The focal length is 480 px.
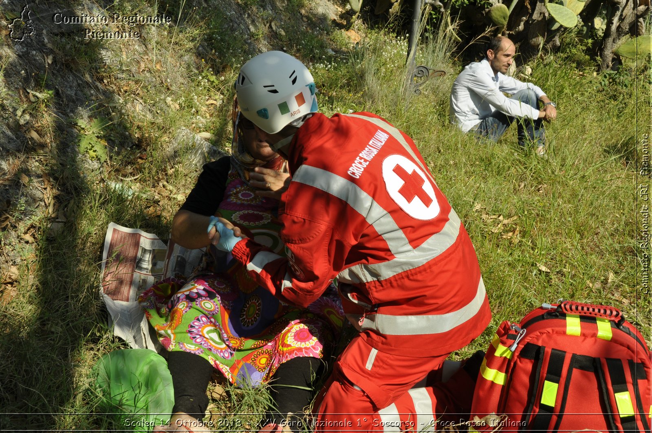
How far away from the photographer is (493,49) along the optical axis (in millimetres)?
5223

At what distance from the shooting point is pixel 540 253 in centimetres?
321

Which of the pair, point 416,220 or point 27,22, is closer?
point 416,220

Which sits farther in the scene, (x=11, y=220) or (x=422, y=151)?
(x=422, y=151)

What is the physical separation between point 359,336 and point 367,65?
3.85 meters

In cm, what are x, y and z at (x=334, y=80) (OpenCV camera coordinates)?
(10, -151, 537)

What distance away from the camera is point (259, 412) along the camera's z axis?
2227 mm

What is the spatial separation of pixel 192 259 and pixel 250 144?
1.04 m

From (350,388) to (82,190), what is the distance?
7.20 ft

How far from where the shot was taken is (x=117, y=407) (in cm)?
215

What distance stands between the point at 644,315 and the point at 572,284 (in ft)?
1.46

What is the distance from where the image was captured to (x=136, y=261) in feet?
9.73

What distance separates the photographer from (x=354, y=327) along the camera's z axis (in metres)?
2.29

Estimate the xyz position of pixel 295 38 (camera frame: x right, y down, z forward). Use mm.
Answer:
(-398, -2340, 6352)

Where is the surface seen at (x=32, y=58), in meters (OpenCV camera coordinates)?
(-1.97, -1.07, 3.26)

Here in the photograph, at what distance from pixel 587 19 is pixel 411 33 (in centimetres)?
378

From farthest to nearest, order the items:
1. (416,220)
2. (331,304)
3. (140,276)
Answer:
1. (140,276)
2. (331,304)
3. (416,220)

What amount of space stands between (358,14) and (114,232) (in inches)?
225

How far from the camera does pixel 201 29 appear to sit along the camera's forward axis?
4824 millimetres

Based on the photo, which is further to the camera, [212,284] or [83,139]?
[83,139]

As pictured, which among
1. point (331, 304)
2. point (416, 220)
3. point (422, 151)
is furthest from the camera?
point (422, 151)

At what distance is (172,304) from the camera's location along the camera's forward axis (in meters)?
2.39

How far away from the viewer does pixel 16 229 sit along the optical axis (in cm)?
279
